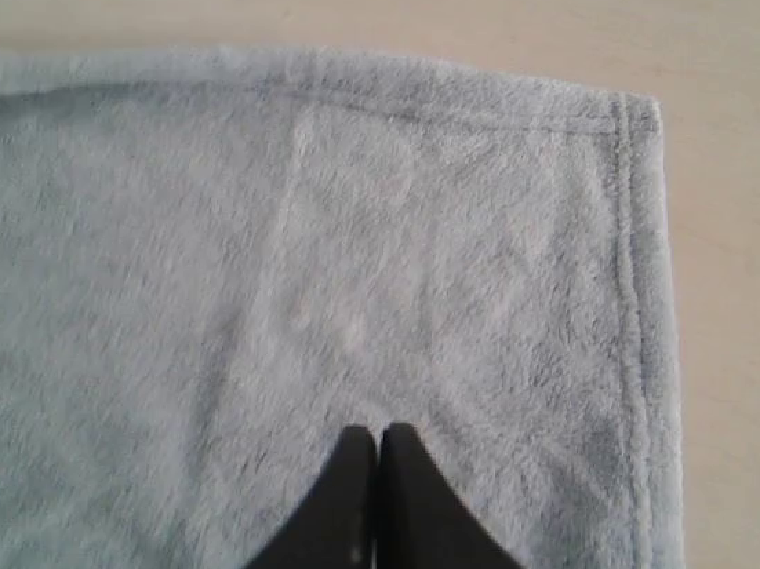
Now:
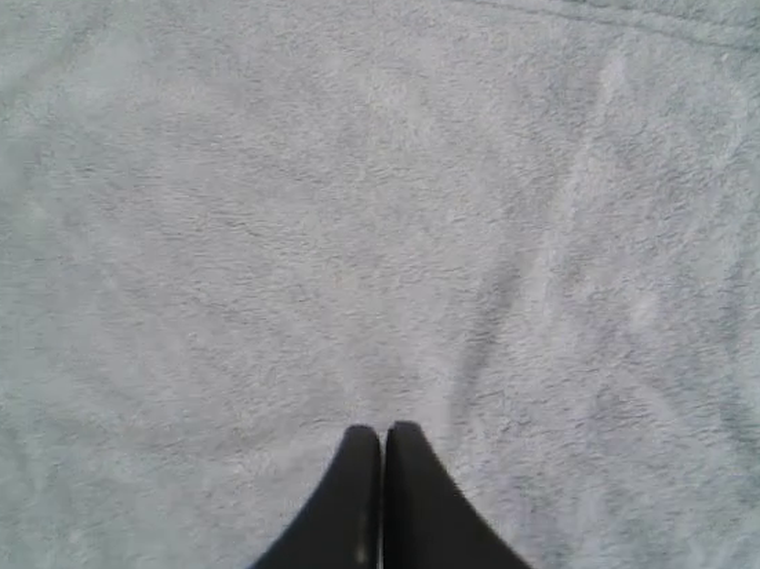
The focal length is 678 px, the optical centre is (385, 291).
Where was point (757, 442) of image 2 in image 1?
[460, 431]
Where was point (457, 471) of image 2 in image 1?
[200, 519]
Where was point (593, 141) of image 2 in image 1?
[294, 188]
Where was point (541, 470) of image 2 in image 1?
[282, 499]
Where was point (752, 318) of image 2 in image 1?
[440, 328]
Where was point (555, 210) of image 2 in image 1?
[268, 252]
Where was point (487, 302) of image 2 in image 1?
[213, 345]
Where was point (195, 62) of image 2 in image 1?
out of view
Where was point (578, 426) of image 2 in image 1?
[311, 448]
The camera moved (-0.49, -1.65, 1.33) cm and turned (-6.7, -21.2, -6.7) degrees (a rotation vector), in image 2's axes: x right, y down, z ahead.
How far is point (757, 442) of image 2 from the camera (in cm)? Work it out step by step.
In image 1: (460, 431)
Lens distortion: small
With the camera's turn undone = (460, 431) rotated by (6.7, 21.2, 6.7) degrees = (719, 385)
Shift in y = 385 - 442 = -57 px
Pixels from centre = 385 - 291 = 94 px
Depth = (focal length · move down - pixels from centre · move ahead) / shift = (678 · (-1.65) - 94 · 1.33) / (-57) = (-1118.7 - 125.02) / (-57) = -1243.72 / (-57) = 21.8 cm
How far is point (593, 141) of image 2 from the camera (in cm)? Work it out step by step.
In image 1: (294, 188)
Lens distortion: small
With the camera's turn undone = (294, 188) rotated by (6.7, 21.2, 6.7) degrees = (568, 106)
Shift in y = 106 - 141 = -35 px
Pixels from centre = 106 - 291 = -185 px
Depth = (focal length · move down - pixels from centre · move ahead) / shift = (678 · (-1.65) - (-185) · 1.33) / (-35) = (-1118.7 - (-246.05)) / (-35) = -872.65 / (-35) = 24.9 cm
